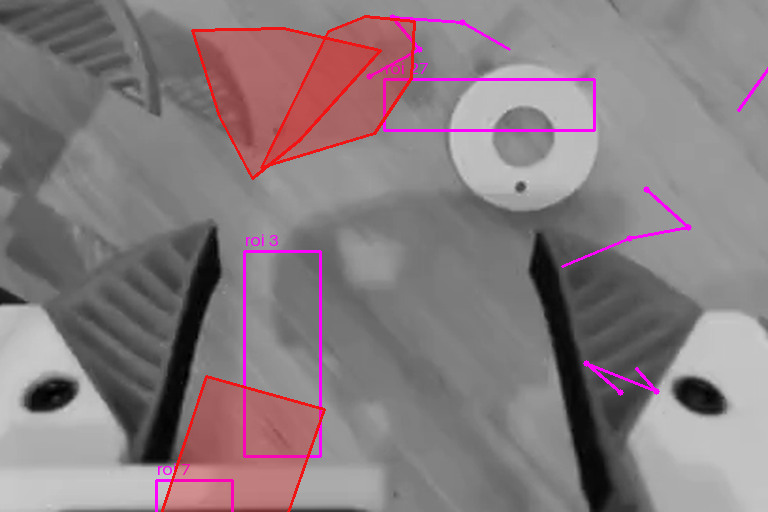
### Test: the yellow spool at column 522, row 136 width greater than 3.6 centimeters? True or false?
True.

